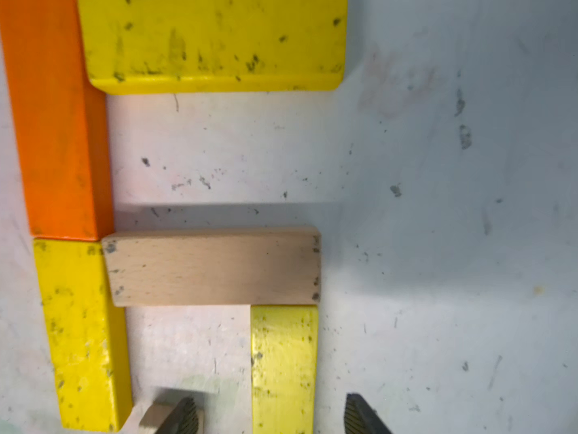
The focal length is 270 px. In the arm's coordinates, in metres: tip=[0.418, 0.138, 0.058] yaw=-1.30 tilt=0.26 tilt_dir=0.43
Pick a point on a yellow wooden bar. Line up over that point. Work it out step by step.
Yellow wooden bar: pixel (85, 336)
Going straight down, the gripper lands at: (267, 359)
Gap right in the image: about -0.082 m
Gap up in the image: about 0.008 m
Image right, in the arm's axes = (cos(yaw), sin(yaw)) = (cos(-1.30), sin(-1.30)) = (0.267, -0.964)
Image up, in the arm's axes = (-sin(yaw), cos(yaw)) = (0.964, 0.267)
Move = gap right * image right + gap up * image up = -0.082 * (0.267, -0.964) + 0.008 * (0.964, 0.267) = (-0.014, 0.081) m
Goal = tip + move = (0.418, 0.138) + (-0.014, 0.081) = (0.404, 0.219) m
Length of the move = sqrt((-0.014)^2 + 0.081^2) = 0.082 m
Lined up before the move (within 0.02 m)? 0.082 >= 0.02, so no
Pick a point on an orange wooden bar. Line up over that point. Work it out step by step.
Orange wooden bar: pixel (57, 121)
Going straight down, the gripper lands at: (267, 359)
Gap right in the image: about -0.079 m
Gap up in the image: about 0.092 m
Image right, in the arm's axes = (cos(yaw), sin(yaw)) = (cos(-1.30), sin(-1.30)) = (0.267, -0.964)
Image up, in the arm's axes = (-sin(yaw), cos(yaw)) = (0.964, 0.267)
Move = gap right * image right + gap up * image up = -0.079 * (0.267, -0.964) + 0.092 * (0.964, 0.267) = (0.068, 0.101) m
Goal = tip + move = (0.418, 0.138) + (0.068, 0.101) = (0.486, 0.239) m
Length of the move = sqrt(0.068^2 + 0.101^2) = 0.122 m
Lined up before the move (within 0.02 m)? 0.122 >= 0.02, so no
